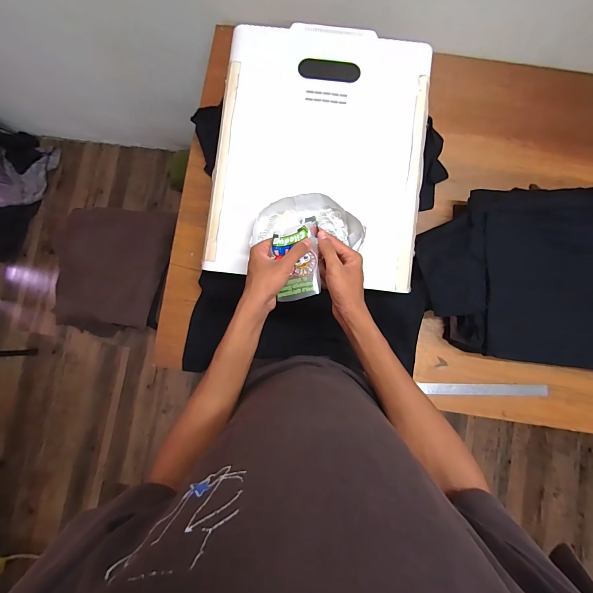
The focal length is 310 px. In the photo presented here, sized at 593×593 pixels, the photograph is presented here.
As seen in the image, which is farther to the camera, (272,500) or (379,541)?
(272,500)

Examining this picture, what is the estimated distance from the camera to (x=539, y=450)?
1.458 meters

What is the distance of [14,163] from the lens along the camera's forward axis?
166.0 cm

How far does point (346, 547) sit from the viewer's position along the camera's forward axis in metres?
0.194

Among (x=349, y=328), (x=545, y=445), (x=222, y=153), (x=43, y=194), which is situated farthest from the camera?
(x=43, y=194)

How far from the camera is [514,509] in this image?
1456 mm

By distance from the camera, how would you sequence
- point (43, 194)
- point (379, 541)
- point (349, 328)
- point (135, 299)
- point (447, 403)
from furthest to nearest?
1. point (43, 194)
2. point (135, 299)
3. point (447, 403)
4. point (349, 328)
5. point (379, 541)

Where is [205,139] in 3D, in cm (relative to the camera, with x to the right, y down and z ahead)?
(-21.4, -36.8, 72.8)

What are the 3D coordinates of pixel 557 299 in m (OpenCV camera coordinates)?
(0.580, 0.008, 0.688)

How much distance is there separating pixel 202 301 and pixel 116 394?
1.103 m

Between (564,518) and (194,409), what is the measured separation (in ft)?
6.393

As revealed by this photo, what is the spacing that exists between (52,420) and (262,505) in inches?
70.18

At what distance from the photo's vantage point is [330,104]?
2.010 feet

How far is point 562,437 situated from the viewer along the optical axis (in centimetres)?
144.7

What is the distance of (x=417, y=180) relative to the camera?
23.81 inches

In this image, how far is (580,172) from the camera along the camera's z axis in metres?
0.770

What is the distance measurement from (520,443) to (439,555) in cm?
168.6

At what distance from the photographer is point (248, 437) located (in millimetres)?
293

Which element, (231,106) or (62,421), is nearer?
(231,106)

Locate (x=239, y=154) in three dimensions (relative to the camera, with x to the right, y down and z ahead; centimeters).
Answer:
(-11.2, -27.9, 60.8)

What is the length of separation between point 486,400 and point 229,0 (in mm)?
1806

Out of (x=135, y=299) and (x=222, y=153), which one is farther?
(x=135, y=299)

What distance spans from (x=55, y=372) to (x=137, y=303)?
0.938 m
